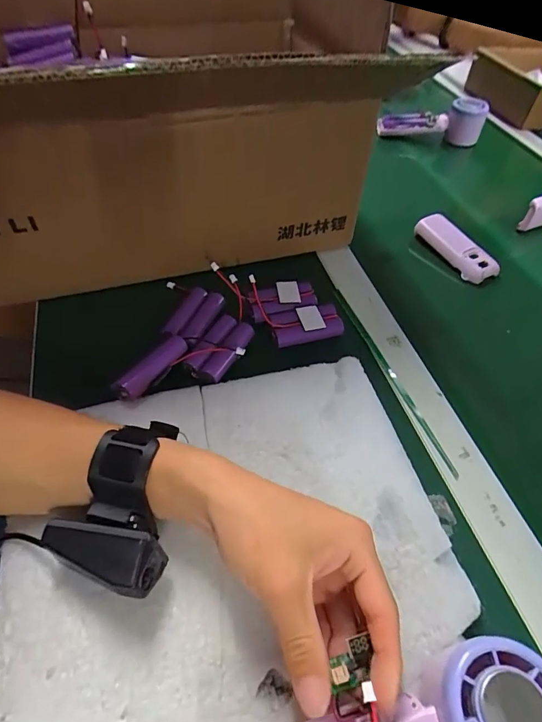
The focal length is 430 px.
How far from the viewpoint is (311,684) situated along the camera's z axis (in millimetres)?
196

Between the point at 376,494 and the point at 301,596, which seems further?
the point at 376,494

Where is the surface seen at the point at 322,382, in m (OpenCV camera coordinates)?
(0.044, 0.019, 0.367)

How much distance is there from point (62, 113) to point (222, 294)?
19.4 centimetres

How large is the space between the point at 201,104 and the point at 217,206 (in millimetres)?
183

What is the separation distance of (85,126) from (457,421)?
1.206 ft

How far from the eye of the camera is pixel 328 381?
36.9cm

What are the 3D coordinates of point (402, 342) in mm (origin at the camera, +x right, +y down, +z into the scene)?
(128, -18, 421)

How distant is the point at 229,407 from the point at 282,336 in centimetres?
9.1

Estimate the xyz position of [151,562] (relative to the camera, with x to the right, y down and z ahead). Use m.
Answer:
(-0.066, 0.111, 0.237)

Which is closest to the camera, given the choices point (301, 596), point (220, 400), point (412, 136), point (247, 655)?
point (301, 596)

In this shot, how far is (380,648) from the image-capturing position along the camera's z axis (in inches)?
8.08

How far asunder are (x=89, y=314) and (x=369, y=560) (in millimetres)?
363

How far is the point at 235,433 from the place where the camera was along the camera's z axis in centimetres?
33.1

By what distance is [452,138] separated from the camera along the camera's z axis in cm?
73.4

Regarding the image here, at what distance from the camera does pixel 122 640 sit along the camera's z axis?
0.244 meters

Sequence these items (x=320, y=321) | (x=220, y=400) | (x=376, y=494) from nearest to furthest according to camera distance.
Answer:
(x=376, y=494) → (x=220, y=400) → (x=320, y=321)

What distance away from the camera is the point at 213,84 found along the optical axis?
28.2 cm

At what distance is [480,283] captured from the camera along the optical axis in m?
0.495

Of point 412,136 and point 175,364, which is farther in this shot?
point 412,136

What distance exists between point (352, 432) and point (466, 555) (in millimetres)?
113

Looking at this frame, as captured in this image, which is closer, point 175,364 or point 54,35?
point 175,364

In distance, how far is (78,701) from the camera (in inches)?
8.87
